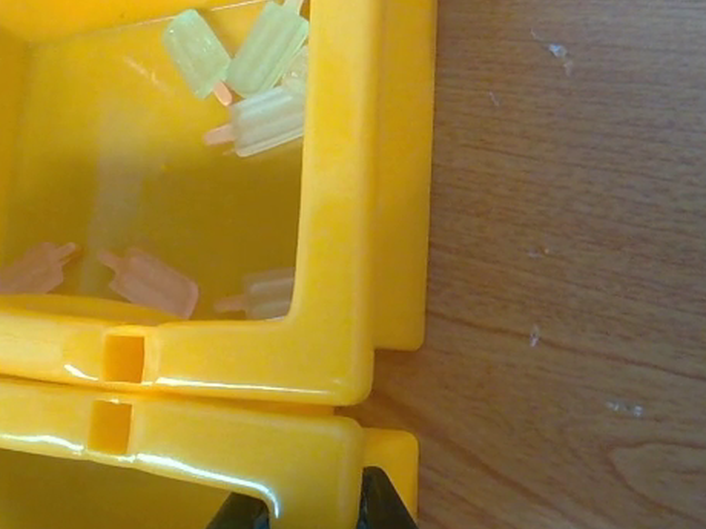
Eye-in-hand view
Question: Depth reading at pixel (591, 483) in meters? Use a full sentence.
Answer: Along the camera's viewing axis, pixel (591, 483) is 0.127 metres out.

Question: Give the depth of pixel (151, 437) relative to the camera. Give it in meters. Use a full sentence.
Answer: The z-distance from the camera to pixel (151, 437) is 0.080 metres.

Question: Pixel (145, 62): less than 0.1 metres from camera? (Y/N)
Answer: N

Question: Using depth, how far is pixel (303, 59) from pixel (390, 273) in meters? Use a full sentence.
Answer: Taking depth into account, pixel (303, 59) and pixel (390, 273) are 0.073 metres apart.

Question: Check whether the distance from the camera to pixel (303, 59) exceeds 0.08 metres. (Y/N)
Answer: Y

